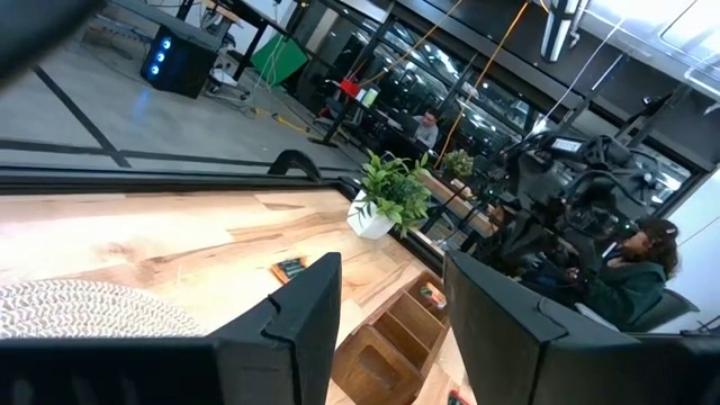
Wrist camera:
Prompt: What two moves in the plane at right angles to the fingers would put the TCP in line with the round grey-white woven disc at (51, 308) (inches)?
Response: 8.2 inches left / 3.3 inches down

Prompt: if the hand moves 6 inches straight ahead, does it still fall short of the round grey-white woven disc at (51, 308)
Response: No

